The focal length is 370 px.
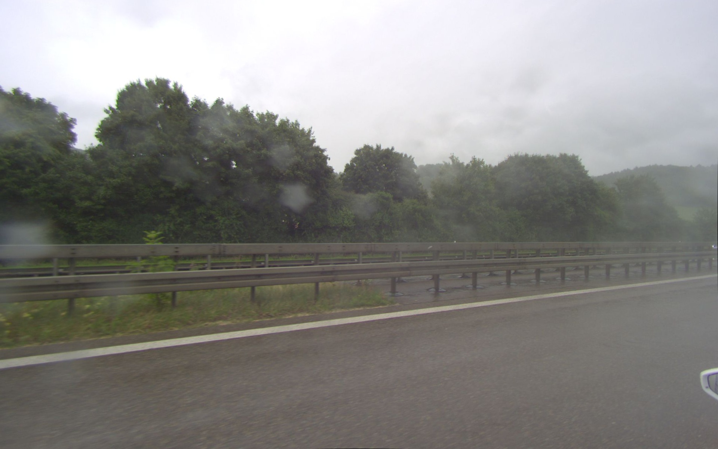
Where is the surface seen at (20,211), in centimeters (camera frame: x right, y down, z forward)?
(-2101, -91, 2266)

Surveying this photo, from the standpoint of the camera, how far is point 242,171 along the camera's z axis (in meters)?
27.6

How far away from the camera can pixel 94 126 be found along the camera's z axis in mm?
25749

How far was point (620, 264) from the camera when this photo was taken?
13823 mm

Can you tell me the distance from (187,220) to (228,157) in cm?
562

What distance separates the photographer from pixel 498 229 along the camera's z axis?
144 feet

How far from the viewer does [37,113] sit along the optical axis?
24346 millimetres

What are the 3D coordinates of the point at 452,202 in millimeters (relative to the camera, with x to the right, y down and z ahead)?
(9913, -2563, 40339)

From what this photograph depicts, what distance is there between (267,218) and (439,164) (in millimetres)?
24638

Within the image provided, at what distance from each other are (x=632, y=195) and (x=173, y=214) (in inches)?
2726

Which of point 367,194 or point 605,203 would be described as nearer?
point 367,194

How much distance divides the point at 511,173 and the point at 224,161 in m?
34.9

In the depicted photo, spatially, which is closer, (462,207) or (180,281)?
(180,281)

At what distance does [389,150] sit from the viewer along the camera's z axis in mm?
43647

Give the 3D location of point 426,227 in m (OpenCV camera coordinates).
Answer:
(6.77, 0.04, 38.62)

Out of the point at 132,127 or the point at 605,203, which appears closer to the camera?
the point at 132,127

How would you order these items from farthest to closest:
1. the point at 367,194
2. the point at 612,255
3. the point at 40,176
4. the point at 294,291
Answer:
the point at 367,194
the point at 40,176
the point at 612,255
the point at 294,291

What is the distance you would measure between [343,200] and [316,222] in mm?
4083

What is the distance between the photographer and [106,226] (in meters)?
24.7

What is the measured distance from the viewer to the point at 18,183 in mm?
23050

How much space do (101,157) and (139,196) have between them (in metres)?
3.29

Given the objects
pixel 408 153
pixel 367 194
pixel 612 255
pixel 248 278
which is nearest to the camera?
pixel 248 278

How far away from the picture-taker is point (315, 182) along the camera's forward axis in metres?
32.0
